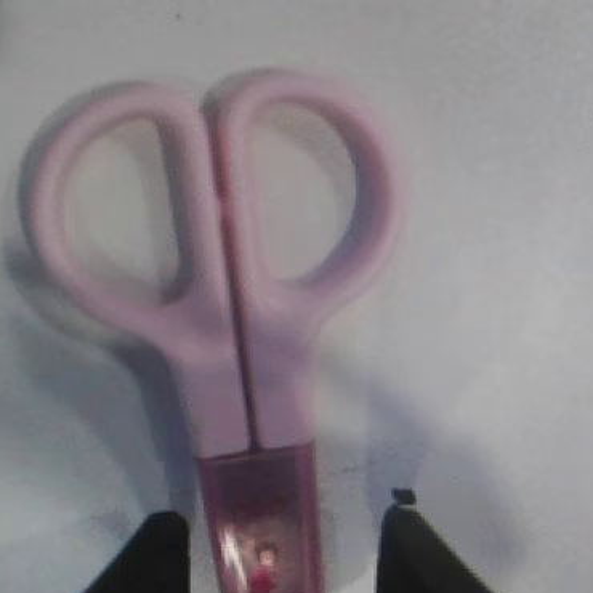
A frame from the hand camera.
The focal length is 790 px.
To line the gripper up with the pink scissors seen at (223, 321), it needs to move 0.9cm to the left.
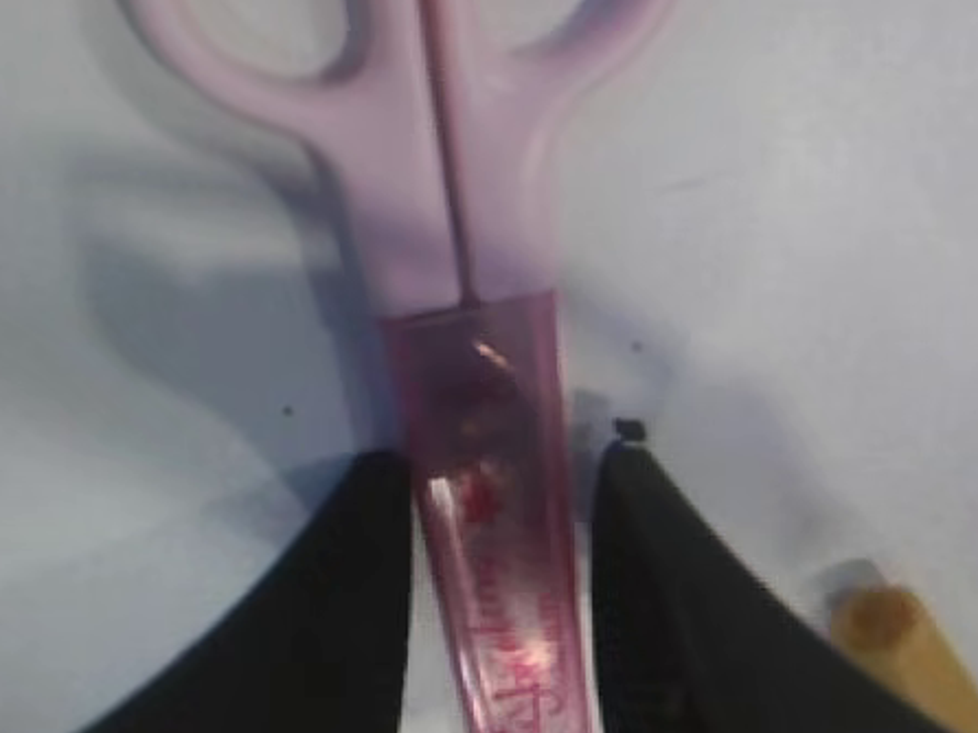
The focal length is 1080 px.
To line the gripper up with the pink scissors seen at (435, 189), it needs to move 0.7cm to the left.
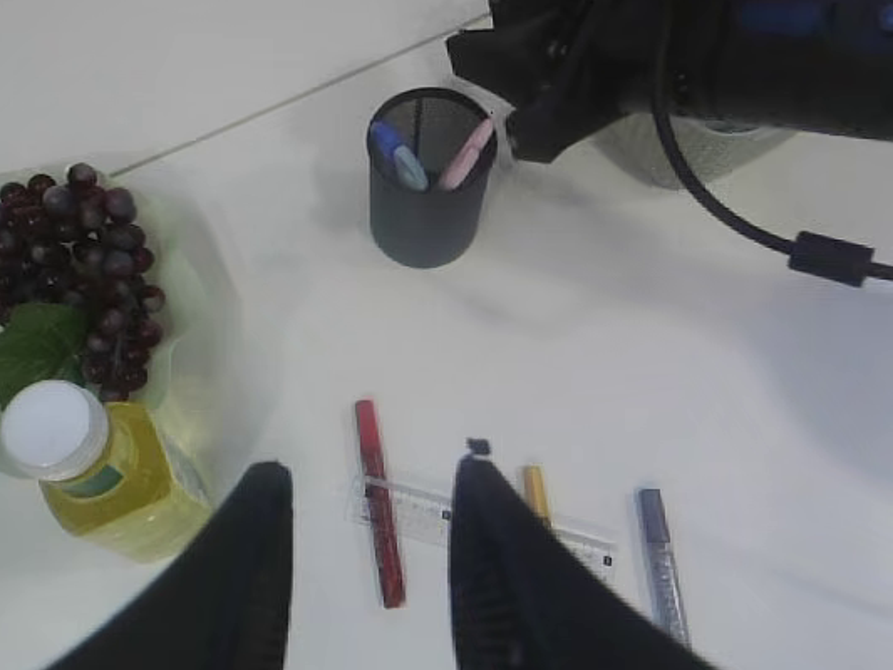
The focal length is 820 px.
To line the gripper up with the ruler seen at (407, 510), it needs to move 2.7cm to the right.
